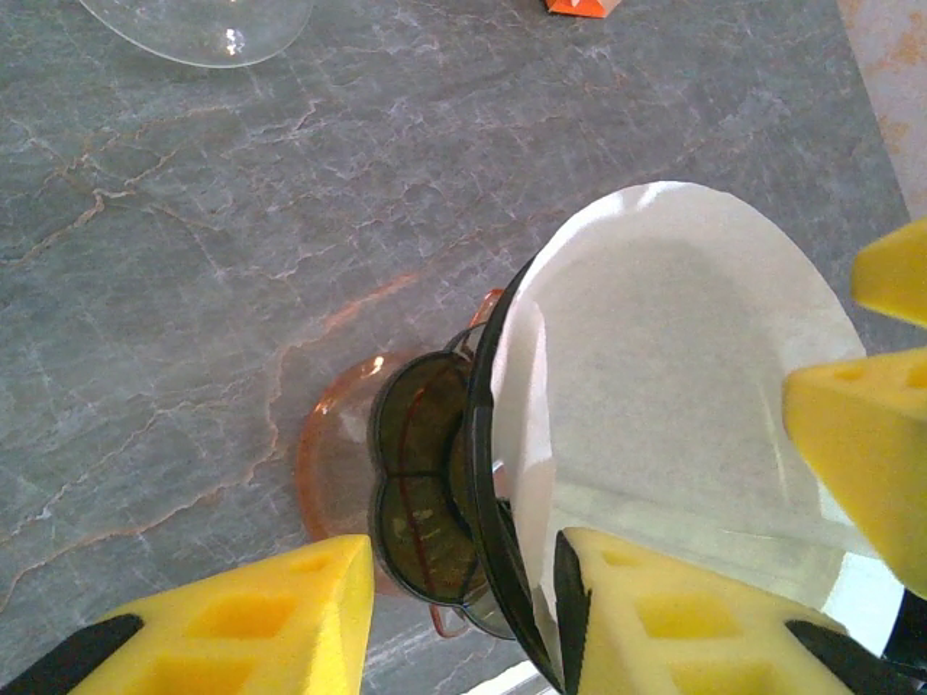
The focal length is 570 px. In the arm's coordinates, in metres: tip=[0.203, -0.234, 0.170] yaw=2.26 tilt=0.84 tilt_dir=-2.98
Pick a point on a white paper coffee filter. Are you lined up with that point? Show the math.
White paper coffee filter: at (661, 319)
Going straight down, the gripper lands at: (463, 559)
Error right in the picture ~ 0.061 m
Error up in the picture ~ 0.052 m
Picture right, in the arm's axes = (cos(yaw), sin(yaw)) = (cos(2.26), sin(2.26)) = (-0.636, 0.772)
Picture up, in the arm's axes = (-sin(yaw), cos(yaw)) = (-0.772, -0.636)
Move = error right * picture right + error up * picture up = 0.061 * (-0.636, 0.772) + 0.052 * (-0.772, -0.636) = (-0.079, 0.014) m
New position = tip + move = (0.203, -0.234) + (-0.079, 0.014) = (0.124, -0.220) m
Length of the move = sqrt((-0.079)**2 + 0.014**2) = 0.080 m
Lined up (within 0.02 m)? 0.080 >= 0.02, so no
